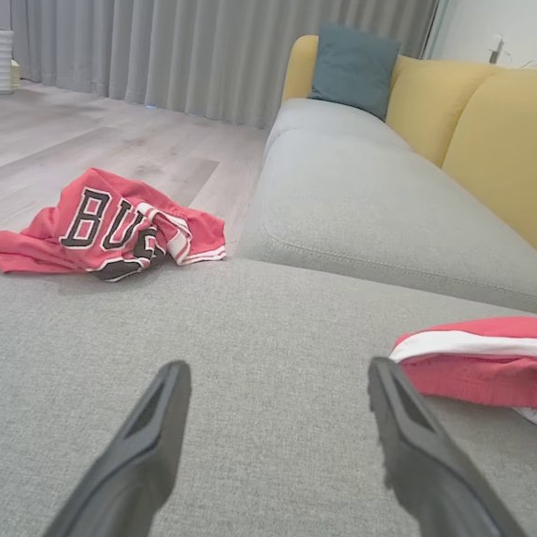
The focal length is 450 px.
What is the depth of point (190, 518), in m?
0.221
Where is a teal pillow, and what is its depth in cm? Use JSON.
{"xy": [356, 54], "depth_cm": 246.5}
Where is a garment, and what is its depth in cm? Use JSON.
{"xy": [114, 225], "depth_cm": 39.7}
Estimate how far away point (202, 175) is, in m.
2.089
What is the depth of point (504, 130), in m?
1.175
